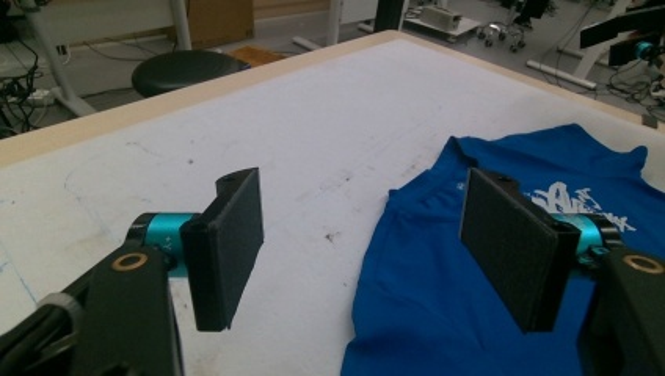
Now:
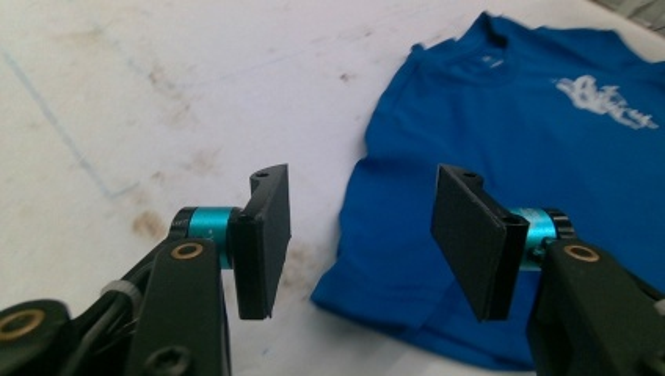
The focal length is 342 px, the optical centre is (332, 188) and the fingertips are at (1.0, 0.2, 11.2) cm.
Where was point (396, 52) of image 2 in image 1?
[375, 195]
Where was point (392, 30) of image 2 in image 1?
[370, 169]
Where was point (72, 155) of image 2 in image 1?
out of view
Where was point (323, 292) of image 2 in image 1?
out of view
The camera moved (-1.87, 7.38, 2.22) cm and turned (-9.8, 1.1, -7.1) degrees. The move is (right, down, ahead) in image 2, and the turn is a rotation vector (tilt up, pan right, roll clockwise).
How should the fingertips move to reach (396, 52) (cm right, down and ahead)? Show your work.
Same point in image 1: (375, 195)
Lens distortion: small
With the camera's turn undone = (375, 195) rotated by (9.8, -1.1, 7.1) degrees = (371, 141)
Parallax in y = 141 - 52 = 89 px
Pixels from centre = 141 - 188 = -47 px
Depth = (focal length * move down - pixels from centre * move ahead) / parallax = (342 * 7.38 - (-47) * 2.22) / 89 = (2523.96 - (-104.34)) / 89 = 2628.3 / 89 = 29.5 cm
Right of the camera = (x - centre x) * depth / focal length = (396 - 332) * 29.5 / 342 = 5.5 cm
Down from the camera = (y - centre y) * depth / focal length = (52 - 188) * 29.5 / 342 = -11.7 cm
From the fingertips = (right, down, depth) - fingertips = (5.5, -11.7, 29.5) - (1.0, 0.2, 11.2) = (4.5, -11.9, 18.3) cm
Would the fingertips close on that exact spot? no
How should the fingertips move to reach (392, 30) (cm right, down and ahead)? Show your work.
Same point in image 1: (370, 169)
Lens distortion: small
With the camera's turn undone = (370, 169) rotated by (9.8, -1.1, 7.1) degrees = (370, 114)
Parallax in y = 114 - 30 = 84 px
Pixels from centre = 114 - 188 = -74 px
Depth = (focal length * move down - pixels from centre * move ahead) / parallax = (342 * 7.38 - (-74) * 2.22) / 84 = (2523.96 - (-164.28)) / 84 = 2688.24 / 84 = 32.0 cm
Right of the camera = (x - centre x) * depth / focal length = (392 - 332) * 32.0 / 342 = 5.6 cm
Down from the camera = (y - centre y) * depth / focal length = (30 - 188) * 32.0 / 342 = -14.8 cm
From the fingertips = (right, down, depth) - fingertips = (5.6, -14.8, 32.0) - (1.0, 0.2, 11.2) = (4.6, -15.0, 20.8) cm
Would the fingertips close on that exact spot? no
